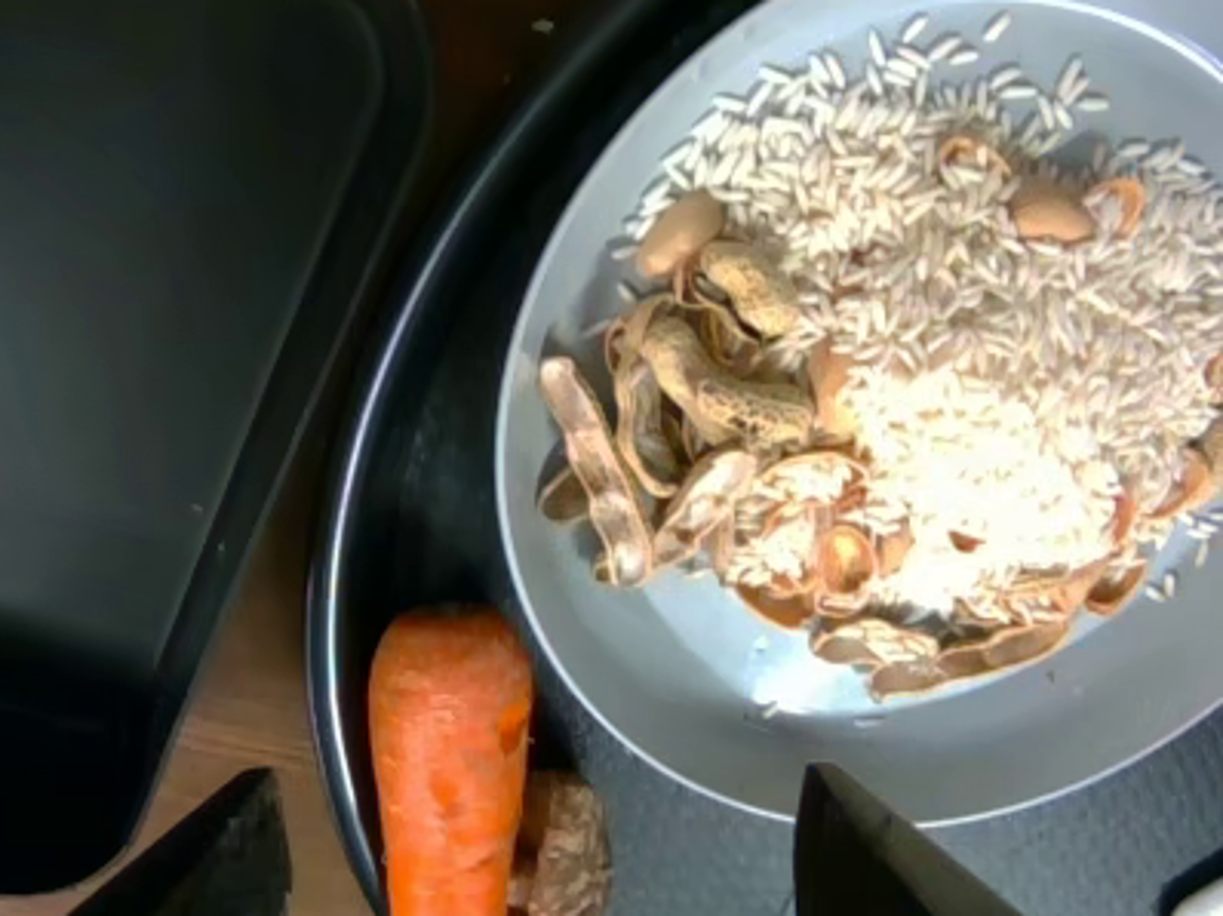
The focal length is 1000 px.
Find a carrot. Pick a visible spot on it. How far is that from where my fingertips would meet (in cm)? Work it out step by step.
Where the fingertips would meet: at (538, 818), depth ~ 9.5 cm
Carrot: at (447, 674), depth ~ 19.3 cm
Forward = object depth - fingertip depth = 19.3 - 9.5 = 9.8 cm
Right of the fingertips ~ -1.9 cm
Down from the fingertips ~ 0.7 cm
Distance = sqrt(forward**2 + right**2 + down**2) = sqrt(9.8**2 + (-1.9)**2 + 0.7**2) = 10.0 cm
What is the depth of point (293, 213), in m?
0.190
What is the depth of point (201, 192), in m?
0.187
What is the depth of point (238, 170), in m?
0.186
